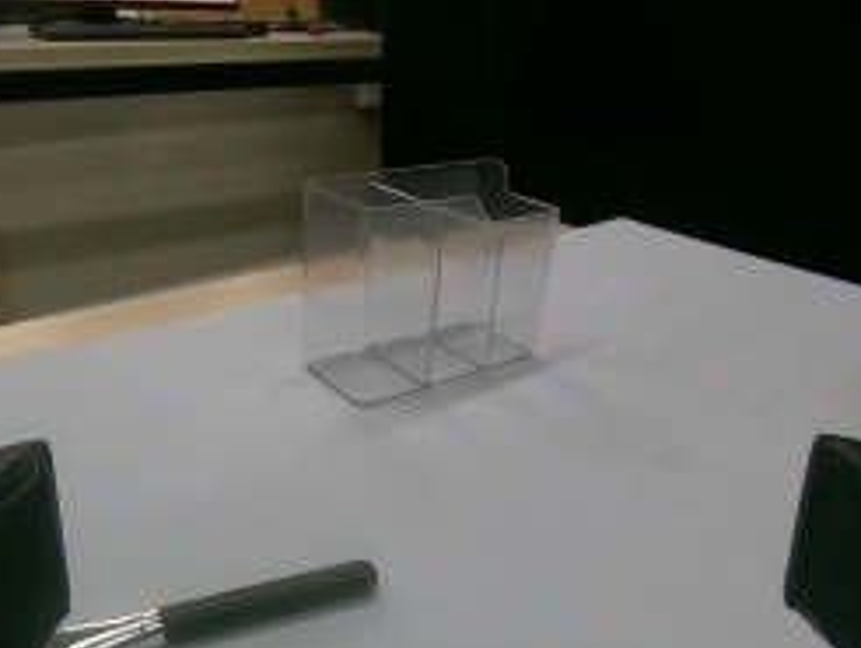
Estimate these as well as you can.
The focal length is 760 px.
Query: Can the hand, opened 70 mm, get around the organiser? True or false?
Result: false
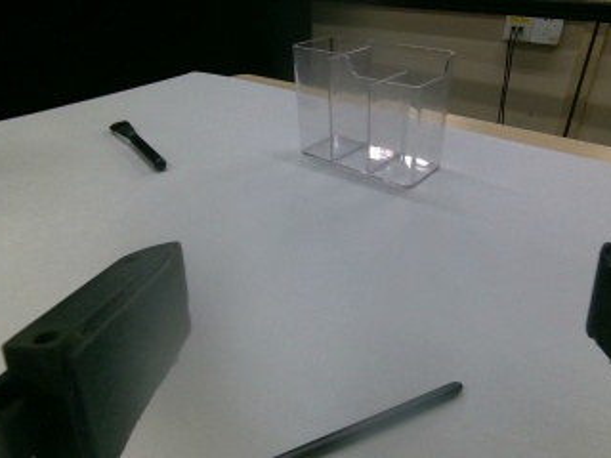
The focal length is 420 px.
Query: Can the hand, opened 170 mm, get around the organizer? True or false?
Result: true
